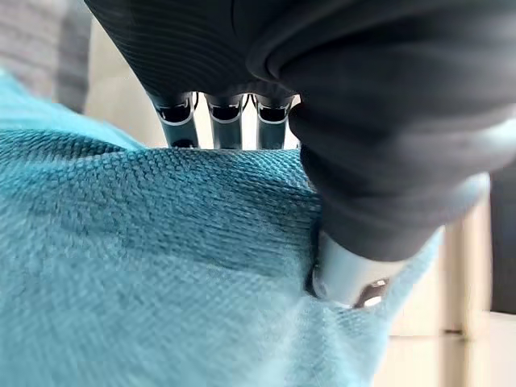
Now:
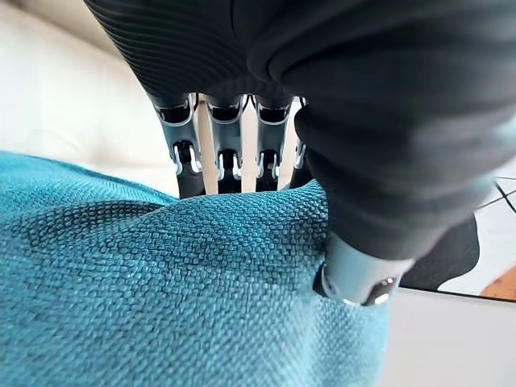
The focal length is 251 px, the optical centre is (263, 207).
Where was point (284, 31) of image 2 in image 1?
on the gripper
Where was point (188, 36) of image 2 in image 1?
on the gripper
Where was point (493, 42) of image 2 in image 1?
on the gripper
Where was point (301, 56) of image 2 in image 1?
on the gripper
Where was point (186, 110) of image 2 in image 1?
on the gripper
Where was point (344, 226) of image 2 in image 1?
on the gripper
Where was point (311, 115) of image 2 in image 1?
on the gripper
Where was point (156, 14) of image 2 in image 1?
on the gripper
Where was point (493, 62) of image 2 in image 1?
on the gripper
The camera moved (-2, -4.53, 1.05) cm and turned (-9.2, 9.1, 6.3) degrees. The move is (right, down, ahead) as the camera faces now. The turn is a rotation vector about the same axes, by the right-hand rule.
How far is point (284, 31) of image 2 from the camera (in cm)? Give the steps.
Match in image 1: it moves with the camera, so can't triangulate
Depth ≈ 4.9 cm
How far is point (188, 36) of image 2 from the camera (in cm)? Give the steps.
Match in image 1: it moves with the camera, so can't triangulate
Depth ≈ 6.6 cm
